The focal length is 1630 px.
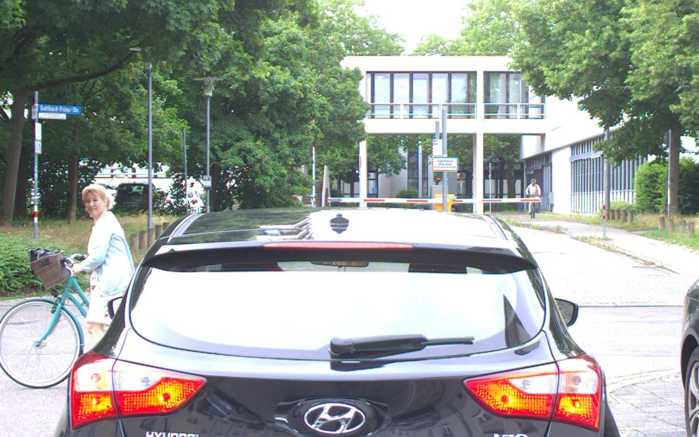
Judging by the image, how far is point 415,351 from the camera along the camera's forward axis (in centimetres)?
504

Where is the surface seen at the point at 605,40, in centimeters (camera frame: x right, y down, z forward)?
(745, -516, 4729)

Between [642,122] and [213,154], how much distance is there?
49.5 feet

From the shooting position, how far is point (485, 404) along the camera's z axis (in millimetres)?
4554

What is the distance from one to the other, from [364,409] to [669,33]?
138 ft

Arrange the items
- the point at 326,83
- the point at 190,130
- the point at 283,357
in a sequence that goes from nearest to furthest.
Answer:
the point at 283,357
the point at 190,130
the point at 326,83

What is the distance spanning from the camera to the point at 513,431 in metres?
4.64

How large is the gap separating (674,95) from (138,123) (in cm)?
1594

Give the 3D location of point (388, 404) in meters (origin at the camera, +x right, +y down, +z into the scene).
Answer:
(0.11, 0.51, 4.47)

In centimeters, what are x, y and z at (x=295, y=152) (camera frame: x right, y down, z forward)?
(-190, -231, 5727)

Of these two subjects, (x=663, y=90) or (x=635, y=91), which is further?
(x=635, y=91)

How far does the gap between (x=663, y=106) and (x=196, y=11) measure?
938 inches

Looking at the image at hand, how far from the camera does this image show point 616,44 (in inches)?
1866

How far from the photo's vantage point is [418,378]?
4.43 meters

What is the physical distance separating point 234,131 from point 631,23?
1555 cm

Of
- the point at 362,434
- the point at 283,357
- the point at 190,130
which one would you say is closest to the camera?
the point at 362,434

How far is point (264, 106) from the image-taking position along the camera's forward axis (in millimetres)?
57425

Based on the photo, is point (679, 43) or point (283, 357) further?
point (679, 43)

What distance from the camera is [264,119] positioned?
57.0 metres

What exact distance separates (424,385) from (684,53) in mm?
39552

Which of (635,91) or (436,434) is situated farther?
(635,91)

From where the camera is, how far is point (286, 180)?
5657cm

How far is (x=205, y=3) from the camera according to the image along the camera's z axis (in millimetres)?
30162
